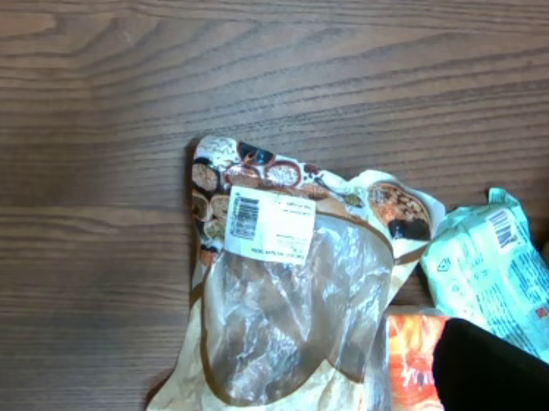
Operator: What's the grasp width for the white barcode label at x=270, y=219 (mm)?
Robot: 48
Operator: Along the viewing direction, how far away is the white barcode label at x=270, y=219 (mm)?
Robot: 270
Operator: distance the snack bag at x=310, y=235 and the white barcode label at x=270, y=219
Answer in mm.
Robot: 24
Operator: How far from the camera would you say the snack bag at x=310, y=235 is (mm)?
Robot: 270
